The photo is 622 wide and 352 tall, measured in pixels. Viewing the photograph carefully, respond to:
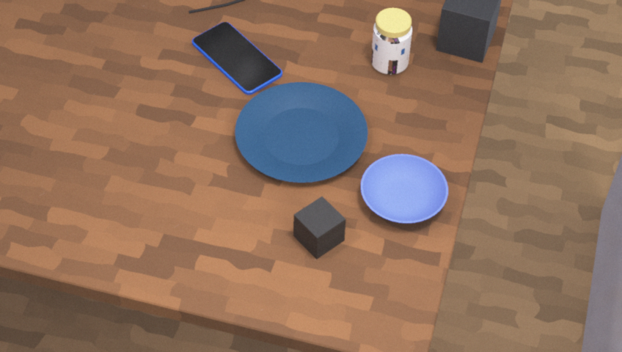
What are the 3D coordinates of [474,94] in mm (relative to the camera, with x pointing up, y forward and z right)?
(127, 1791, 257)

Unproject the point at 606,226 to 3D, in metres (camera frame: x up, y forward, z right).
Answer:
(-0.110, 2.484, 0.646)

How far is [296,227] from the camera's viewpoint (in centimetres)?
159.1

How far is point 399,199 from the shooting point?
1655mm

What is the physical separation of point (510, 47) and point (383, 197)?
57.41 inches

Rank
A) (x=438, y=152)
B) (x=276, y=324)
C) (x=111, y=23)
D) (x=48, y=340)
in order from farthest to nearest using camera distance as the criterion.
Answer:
1. (x=48, y=340)
2. (x=111, y=23)
3. (x=438, y=152)
4. (x=276, y=324)

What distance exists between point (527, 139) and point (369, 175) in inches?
48.47

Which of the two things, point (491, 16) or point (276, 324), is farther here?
point (491, 16)

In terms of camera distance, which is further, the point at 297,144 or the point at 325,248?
the point at 297,144

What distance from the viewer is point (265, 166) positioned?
167.8 cm

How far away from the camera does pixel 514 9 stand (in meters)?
3.09

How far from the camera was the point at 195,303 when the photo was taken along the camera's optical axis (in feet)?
5.06

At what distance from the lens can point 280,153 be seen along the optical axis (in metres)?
1.71

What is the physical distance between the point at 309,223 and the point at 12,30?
647 mm

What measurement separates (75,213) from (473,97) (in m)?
0.64

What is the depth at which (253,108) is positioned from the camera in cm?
174.8

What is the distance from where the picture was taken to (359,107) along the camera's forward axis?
1771 millimetres
